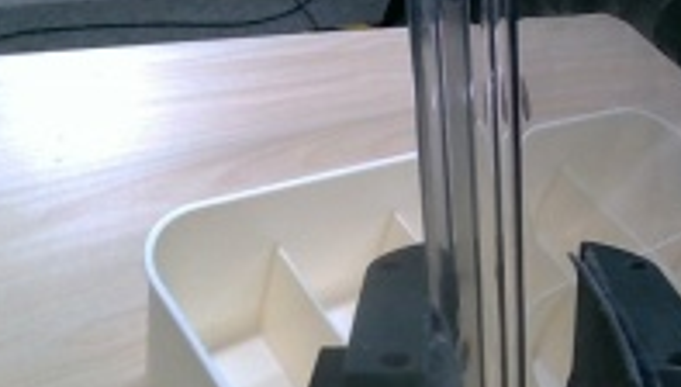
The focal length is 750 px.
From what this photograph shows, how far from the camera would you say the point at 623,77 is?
0.521ft

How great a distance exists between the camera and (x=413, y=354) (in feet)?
0.25

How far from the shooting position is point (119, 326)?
0.30 metres

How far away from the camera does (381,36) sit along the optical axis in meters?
0.52

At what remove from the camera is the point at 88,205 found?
1.116 ft

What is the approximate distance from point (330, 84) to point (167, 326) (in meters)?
0.26

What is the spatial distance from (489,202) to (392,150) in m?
0.35

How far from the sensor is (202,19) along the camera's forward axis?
1653 millimetres

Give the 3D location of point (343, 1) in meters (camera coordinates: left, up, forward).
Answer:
(-0.015, 0.466, 1.888)

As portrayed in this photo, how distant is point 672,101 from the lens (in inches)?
6.80

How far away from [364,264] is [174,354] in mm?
116

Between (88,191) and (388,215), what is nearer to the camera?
(388,215)

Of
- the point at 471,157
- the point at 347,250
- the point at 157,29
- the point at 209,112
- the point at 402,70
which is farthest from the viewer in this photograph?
the point at 157,29

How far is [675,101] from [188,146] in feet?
0.86

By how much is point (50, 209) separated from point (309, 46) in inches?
8.24

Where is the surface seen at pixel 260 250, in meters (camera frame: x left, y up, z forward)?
(0.028, -0.021, 0.281)

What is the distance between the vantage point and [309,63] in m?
0.47

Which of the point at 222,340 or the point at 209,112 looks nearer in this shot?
the point at 222,340

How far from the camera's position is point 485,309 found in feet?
0.27

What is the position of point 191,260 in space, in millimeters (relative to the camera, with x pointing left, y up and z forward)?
(50, -23, 261)

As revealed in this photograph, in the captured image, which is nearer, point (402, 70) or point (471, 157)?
point (471, 157)

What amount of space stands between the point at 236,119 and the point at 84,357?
0.17 metres

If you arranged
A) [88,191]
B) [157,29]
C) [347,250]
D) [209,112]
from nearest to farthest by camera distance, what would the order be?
1. [347,250]
2. [88,191]
3. [209,112]
4. [157,29]
